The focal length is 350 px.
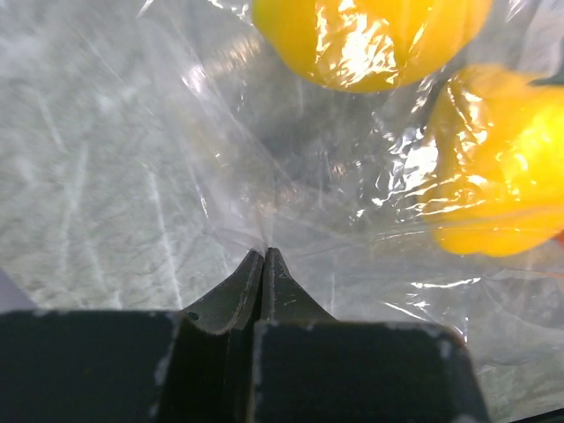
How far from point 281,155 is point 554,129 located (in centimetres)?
14.2

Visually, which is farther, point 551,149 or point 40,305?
point 40,305

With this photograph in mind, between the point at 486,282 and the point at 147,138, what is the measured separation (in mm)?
235

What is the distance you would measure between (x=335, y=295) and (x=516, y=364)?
15.6cm

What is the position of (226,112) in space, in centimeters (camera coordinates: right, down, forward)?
(-3.0, -5.6, 18.9)

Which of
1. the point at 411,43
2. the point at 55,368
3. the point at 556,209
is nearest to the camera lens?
the point at 55,368

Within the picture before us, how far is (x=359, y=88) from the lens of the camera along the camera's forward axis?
0.596 ft

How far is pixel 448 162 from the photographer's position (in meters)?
0.196

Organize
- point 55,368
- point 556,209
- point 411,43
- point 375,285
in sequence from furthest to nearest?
1. point 375,285
2. point 556,209
3. point 411,43
4. point 55,368

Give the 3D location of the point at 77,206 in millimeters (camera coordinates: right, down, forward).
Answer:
(-127, -4, 213)

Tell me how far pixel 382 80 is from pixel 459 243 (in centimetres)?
11.1

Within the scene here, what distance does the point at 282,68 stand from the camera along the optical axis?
0.180 meters

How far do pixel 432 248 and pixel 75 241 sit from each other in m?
0.231

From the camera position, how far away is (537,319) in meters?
0.243

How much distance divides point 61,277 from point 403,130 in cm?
24.1

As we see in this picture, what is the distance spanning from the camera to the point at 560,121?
0.172 meters

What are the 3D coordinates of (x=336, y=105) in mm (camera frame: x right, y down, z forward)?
(30, -59, 187)

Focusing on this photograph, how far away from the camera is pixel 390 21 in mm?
165

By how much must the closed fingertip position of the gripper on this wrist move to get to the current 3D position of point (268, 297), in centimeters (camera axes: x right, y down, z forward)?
(0.3, 0.4, -5.8)

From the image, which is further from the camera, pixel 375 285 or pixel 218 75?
pixel 375 285

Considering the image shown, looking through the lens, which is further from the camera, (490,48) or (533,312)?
(533,312)

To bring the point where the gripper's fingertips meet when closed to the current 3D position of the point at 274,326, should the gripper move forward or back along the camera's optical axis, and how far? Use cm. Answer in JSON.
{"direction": "back", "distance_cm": 11.6}

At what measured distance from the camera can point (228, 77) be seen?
0.597ft

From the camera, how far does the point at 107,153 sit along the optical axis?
0.200 m

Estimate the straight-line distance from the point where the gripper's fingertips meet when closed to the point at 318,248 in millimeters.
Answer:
79

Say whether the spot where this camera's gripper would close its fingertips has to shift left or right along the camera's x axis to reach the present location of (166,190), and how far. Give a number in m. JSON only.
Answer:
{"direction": "left", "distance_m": 0.063}

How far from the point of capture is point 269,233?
0.217 meters
